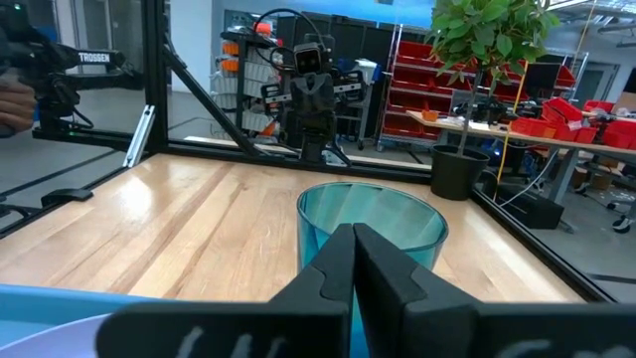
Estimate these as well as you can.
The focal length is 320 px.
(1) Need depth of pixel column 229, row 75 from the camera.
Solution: 2.31 metres.
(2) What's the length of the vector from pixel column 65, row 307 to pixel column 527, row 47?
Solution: 0.73 metres.
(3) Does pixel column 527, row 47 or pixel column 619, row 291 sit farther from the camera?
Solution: Pixel column 619, row 291.
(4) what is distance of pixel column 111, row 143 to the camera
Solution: 0.75 metres.
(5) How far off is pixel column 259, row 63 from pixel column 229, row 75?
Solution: 0.24 metres.
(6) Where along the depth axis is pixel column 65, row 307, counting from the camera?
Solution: 0.27 metres.
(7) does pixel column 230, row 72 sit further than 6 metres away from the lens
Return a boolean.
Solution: False
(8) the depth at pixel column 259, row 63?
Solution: 2.37 metres.
